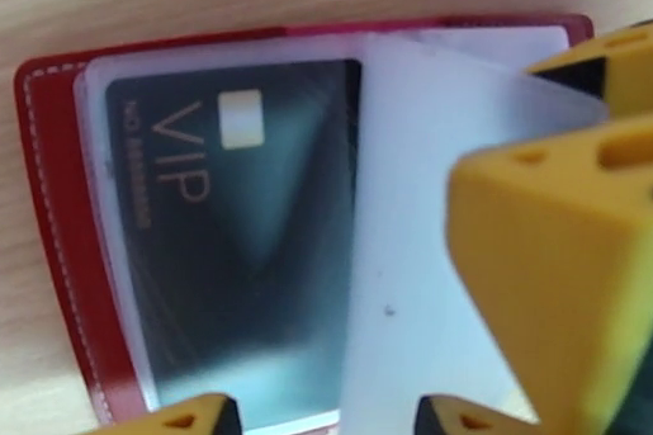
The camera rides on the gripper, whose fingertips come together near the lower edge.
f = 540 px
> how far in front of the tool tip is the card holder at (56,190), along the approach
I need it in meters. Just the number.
0.026
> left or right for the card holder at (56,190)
left
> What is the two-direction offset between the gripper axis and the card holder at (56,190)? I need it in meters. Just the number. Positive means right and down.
(-0.056, -0.032)
